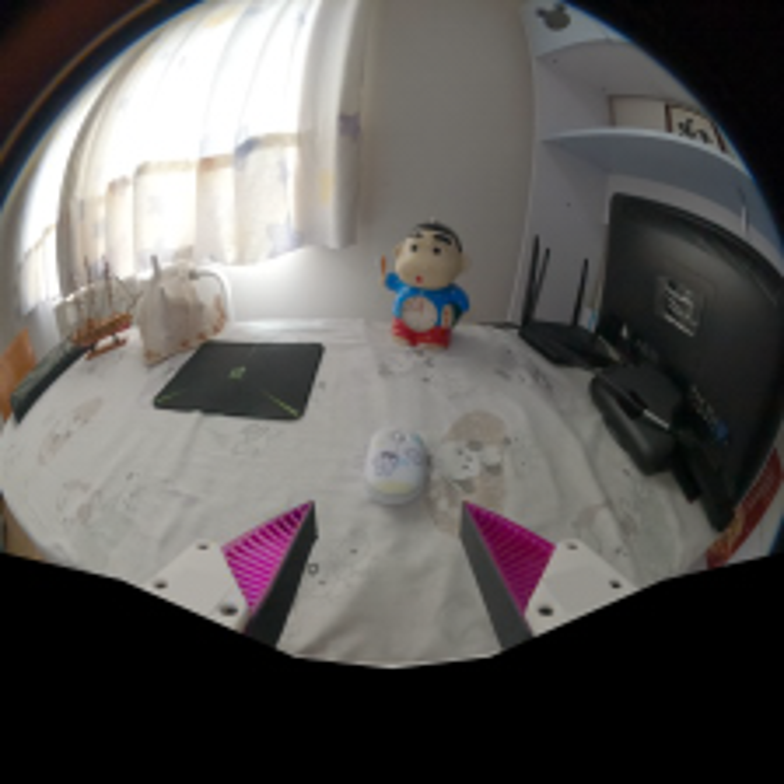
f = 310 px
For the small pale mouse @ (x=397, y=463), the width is 59 millimetres.
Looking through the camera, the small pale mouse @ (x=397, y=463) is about 296 millimetres away.
